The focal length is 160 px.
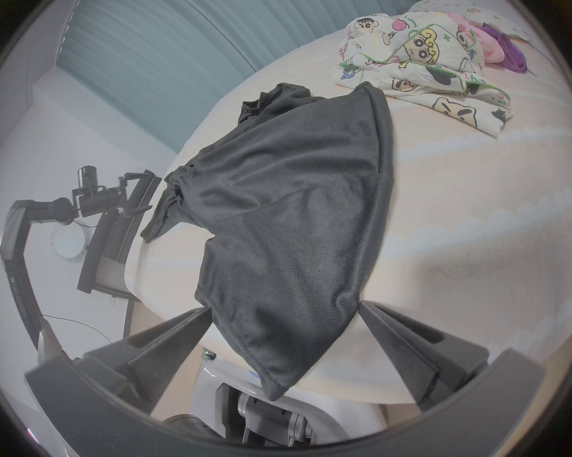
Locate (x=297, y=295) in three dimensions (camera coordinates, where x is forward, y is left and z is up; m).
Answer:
(0.100, -0.008, -0.043)

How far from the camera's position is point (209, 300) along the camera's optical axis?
0.125 meters

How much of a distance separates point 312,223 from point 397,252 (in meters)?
0.061

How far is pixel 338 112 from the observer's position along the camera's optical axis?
136 millimetres

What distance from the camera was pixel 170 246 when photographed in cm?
26.9

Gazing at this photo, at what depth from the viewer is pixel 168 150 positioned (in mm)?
1879

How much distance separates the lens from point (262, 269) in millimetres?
121

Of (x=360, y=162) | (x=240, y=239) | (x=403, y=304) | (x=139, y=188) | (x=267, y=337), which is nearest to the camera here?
(x=403, y=304)

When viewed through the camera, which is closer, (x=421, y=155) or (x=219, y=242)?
(x=421, y=155)

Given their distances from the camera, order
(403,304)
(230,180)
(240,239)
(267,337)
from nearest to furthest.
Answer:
1. (403,304)
2. (267,337)
3. (240,239)
4. (230,180)

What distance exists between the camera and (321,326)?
87mm

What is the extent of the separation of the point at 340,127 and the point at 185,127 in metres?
2.323

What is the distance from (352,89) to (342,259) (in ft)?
0.822

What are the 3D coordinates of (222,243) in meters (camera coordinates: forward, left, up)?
(0.147, 0.061, -0.015)

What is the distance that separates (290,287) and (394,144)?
0.486 ft

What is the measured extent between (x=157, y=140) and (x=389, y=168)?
277.1cm

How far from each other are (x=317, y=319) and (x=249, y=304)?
52mm

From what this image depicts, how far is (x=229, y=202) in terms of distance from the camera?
0.181 m

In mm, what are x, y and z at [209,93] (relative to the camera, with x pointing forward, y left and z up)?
(1271, 781, 1406)

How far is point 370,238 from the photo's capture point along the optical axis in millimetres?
94

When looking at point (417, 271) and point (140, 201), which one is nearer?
point (417, 271)

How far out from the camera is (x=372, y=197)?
0.102 m

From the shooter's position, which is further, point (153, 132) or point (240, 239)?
point (153, 132)
